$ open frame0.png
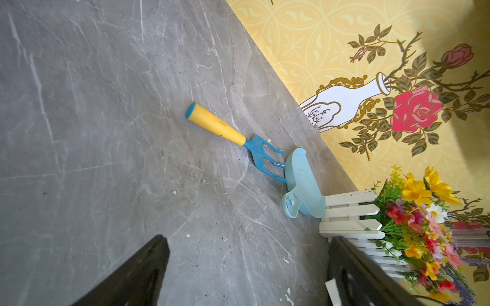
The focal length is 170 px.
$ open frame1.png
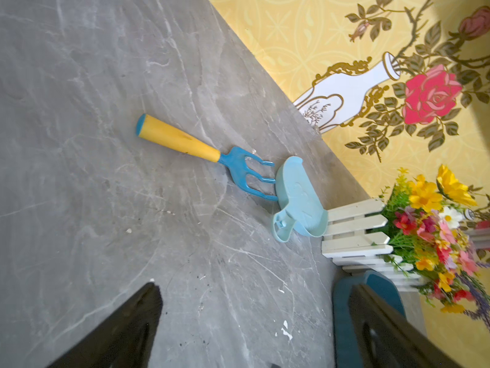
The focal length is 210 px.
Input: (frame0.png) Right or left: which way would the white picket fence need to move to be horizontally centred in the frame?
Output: Left.
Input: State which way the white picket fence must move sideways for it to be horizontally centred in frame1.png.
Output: Left.
